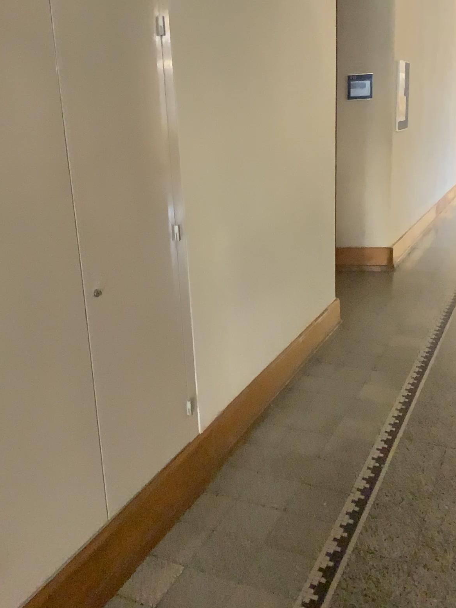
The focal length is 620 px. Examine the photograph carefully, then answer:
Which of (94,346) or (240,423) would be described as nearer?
(94,346)

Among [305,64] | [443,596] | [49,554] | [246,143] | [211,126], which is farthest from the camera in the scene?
[305,64]

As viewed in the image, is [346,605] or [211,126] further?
[211,126]

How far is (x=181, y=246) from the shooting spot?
93.3 inches

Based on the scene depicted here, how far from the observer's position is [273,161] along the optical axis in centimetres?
309

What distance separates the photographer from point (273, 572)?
2128 millimetres

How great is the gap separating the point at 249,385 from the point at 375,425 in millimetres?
638

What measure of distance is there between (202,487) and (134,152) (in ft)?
4.55

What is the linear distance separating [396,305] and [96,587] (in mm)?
3279

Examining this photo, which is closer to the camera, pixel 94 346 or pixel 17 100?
pixel 17 100

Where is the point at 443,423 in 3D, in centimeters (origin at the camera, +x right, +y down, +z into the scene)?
(104, 57, 302)

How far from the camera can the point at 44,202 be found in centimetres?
167

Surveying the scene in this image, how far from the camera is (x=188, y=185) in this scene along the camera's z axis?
2371 mm

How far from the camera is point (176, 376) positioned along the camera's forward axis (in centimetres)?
242

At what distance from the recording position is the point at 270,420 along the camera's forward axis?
312cm

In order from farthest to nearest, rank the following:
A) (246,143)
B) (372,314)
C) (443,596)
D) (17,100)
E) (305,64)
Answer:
(372,314) > (305,64) > (246,143) > (443,596) > (17,100)

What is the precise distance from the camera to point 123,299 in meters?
2.04

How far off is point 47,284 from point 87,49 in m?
0.68

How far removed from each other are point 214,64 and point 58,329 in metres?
1.31

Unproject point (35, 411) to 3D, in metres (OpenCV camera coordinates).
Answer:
(-0.52, 0.29, 1.73)

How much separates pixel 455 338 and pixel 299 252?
131 centimetres

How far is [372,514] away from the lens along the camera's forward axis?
2.40 m

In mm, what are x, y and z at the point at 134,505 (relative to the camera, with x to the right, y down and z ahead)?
(-322, 696, 2214)
